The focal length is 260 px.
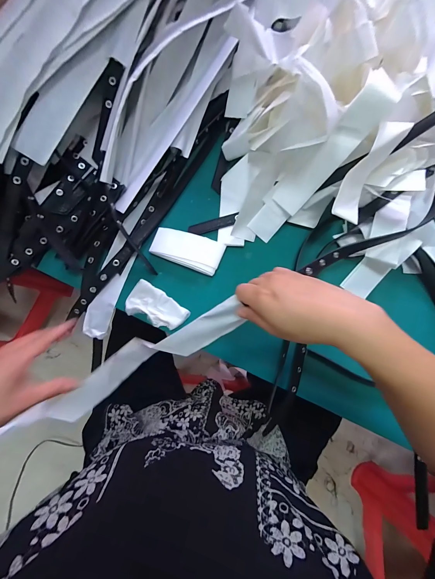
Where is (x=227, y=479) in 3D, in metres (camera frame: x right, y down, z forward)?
(0.009, 0.166, 0.222)

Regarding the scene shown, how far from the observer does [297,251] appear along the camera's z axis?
43.3 centimetres

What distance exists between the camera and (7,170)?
363 millimetres

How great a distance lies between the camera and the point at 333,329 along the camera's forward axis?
0.750ft

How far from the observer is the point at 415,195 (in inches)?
17.09

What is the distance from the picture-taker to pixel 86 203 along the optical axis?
1.412 feet

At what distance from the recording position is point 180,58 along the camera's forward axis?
45.4 cm

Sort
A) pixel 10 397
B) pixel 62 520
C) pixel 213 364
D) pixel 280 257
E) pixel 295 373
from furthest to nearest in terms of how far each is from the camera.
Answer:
pixel 213 364 > pixel 280 257 > pixel 295 373 > pixel 10 397 > pixel 62 520

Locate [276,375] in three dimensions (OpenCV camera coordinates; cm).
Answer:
(9.0, 13.2, 39.0)

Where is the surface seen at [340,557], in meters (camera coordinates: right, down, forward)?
(0.091, 0.199, 0.190)

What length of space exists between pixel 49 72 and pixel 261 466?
0.538 meters

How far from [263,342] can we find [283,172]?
10.69 inches

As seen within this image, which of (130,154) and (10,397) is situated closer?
(10,397)

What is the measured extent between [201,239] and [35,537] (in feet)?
1.256

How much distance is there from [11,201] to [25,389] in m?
0.281

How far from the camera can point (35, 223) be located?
1.327 ft

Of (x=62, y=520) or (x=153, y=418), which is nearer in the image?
(x=62, y=520)

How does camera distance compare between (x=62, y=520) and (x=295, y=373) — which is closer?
(x=62, y=520)

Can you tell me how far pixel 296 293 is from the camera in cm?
24.5

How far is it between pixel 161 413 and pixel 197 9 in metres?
0.724

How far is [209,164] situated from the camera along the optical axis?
469 millimetres

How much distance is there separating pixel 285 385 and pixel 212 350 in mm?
129

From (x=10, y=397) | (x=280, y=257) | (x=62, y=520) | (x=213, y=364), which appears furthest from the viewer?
(x=213, y=364)
